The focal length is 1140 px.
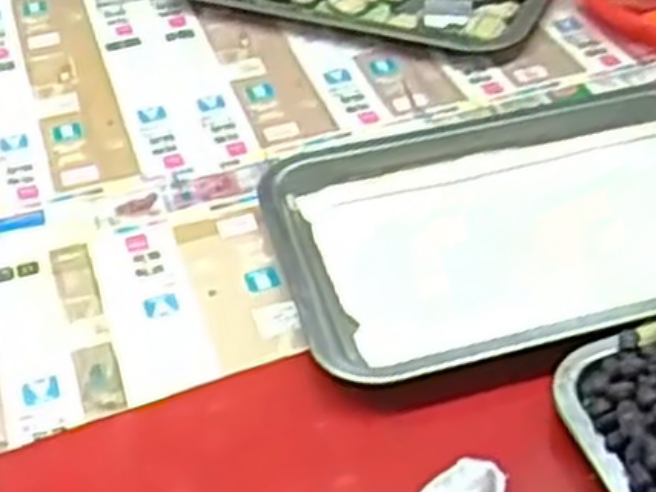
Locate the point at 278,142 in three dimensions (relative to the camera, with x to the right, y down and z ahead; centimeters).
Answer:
(-3.3, -7.1, 78.3)

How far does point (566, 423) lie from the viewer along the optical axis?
541mm

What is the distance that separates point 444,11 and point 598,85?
0.147 meters

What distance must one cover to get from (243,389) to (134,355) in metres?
0.071

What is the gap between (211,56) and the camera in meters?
0.870

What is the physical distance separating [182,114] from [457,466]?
38.9 centimetres

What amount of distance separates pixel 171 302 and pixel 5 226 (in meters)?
0.138

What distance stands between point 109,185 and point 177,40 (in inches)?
7.28

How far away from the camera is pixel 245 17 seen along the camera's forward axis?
918 millimetres

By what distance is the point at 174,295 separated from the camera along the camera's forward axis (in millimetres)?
664

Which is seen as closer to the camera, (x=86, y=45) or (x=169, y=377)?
(x=169, y=377)

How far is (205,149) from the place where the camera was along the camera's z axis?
779 millimetres

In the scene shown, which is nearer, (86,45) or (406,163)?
(406,163)

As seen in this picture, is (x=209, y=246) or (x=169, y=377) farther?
(x=209, y=246)

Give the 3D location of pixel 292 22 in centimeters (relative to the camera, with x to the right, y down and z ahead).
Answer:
(-2.8, -17.7, 90.8)

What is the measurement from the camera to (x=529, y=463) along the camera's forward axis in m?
0.529

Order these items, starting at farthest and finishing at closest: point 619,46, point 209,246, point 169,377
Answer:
point 619,46, point 209,246, point 169,377

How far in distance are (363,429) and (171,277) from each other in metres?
0.174

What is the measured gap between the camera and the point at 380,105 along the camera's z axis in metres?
0.803

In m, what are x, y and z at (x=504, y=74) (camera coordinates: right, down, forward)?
(0.128, -0.124, 0.819)

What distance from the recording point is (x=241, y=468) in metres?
0.563

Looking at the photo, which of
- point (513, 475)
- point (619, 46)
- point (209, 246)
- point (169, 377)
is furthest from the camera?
point (619, 46)

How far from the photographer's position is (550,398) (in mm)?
553
